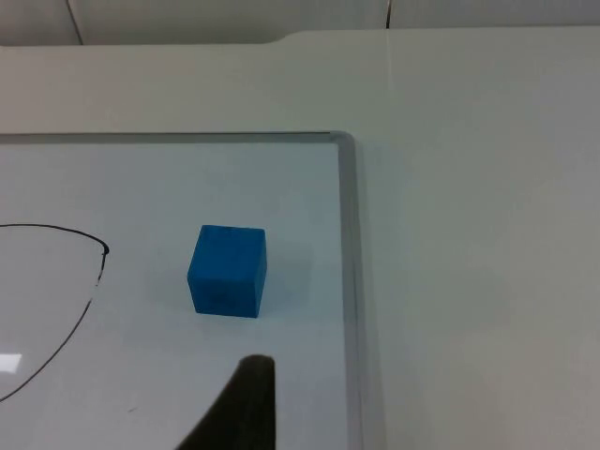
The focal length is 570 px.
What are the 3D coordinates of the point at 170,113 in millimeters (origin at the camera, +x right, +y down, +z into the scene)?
(-139, -138, 622)

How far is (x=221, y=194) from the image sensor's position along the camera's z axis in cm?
53.4

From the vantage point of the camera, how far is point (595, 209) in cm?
51.4

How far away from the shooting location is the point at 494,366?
0.415 metres

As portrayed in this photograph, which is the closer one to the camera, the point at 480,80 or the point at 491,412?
the point at 491,412

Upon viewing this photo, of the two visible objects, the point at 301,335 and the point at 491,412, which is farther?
the point at 301,335

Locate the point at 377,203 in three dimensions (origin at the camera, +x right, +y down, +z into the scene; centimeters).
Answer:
(7.2, -3.4, 52.4)

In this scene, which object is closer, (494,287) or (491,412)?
(491,412)

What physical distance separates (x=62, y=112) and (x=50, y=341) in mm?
299

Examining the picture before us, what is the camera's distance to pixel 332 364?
416mm

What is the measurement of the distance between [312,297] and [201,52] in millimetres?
394

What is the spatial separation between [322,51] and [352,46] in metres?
0.038

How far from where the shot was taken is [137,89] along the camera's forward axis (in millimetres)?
653

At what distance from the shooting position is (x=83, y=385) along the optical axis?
0.410 metres

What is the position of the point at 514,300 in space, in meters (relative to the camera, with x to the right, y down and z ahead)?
(0.169, 0.047, 0.451)

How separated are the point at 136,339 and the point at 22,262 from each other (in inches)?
5.28

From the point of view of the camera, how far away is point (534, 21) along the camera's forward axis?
730 mm

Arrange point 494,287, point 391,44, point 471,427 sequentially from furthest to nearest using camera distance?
1. point 391,44
2. point 494,287
3. point 471,427

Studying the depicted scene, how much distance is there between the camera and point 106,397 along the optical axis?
40.4cm

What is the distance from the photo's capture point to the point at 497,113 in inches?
23.94

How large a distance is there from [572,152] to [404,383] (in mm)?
313

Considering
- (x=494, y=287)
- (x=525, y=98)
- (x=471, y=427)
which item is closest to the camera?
(x=471, y=427)

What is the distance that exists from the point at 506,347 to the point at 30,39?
0.696 meters
